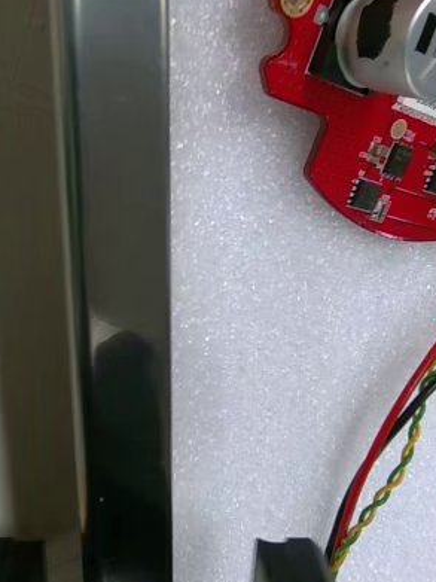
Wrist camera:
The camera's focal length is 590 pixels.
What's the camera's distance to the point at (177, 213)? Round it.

10 centimeters

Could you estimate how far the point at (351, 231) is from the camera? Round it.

12 centimeters

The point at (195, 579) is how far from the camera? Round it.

13 centimeters

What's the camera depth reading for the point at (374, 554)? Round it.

16 centimeters

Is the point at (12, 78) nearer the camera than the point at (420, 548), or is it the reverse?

the point at (12, 78)

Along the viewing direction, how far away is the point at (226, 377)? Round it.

12 centimeters

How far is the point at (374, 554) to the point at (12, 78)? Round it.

15 centimeters

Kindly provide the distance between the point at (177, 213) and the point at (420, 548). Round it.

13 centimeters

